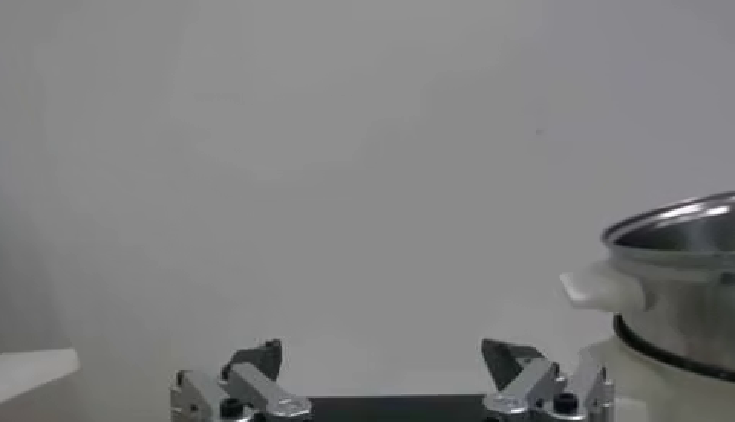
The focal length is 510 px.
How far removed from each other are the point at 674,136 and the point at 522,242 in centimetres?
21.6

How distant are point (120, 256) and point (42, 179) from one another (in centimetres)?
15.6

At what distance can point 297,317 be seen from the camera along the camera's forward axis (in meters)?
0.68

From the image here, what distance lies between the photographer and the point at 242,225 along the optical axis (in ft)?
2.21

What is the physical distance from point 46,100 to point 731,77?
0.87 meters

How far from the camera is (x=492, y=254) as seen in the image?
0.65m

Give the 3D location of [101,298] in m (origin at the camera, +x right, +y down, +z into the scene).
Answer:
(-0.379, 0.125, 0.701)

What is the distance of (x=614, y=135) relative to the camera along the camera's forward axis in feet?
2.04

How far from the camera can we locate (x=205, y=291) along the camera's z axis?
68.6 cm

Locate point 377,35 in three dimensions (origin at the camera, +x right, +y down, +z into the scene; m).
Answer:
(0.012, -0.218, 0.641)

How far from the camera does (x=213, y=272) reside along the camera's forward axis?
68.3 centimetres

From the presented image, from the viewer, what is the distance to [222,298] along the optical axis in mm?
684

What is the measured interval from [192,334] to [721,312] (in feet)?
2.03

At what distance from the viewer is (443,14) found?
0.63 metres

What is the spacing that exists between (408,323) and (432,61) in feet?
1.10

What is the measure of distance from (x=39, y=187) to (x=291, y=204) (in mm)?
368

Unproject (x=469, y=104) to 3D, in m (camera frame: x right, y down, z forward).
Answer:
(0.126, -0.131, 0.636)

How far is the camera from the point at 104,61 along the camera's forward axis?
0.68 meters
